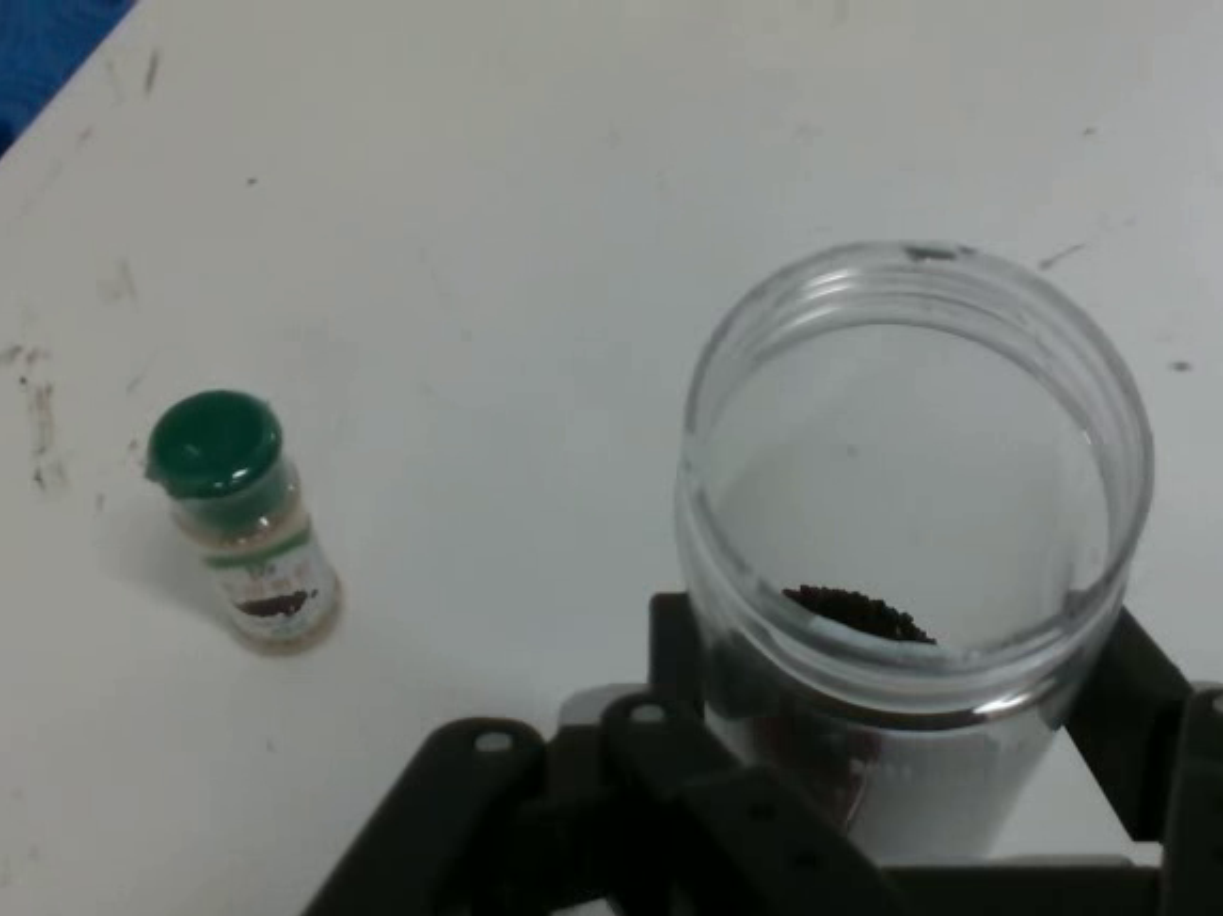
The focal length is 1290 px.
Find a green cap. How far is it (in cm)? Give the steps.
Location: (214, 449)
Edges: (216, 391), (216, 526)
Span in pixels = 526 - 391 = 135 px
True span ≈ 3.9 cm
Depth = focal length · true span / span in pixels = 1290 · 3.9 / 135 = 37.3 cm
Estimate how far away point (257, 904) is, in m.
0.403
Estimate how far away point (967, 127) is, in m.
0.571
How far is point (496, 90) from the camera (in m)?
0.588
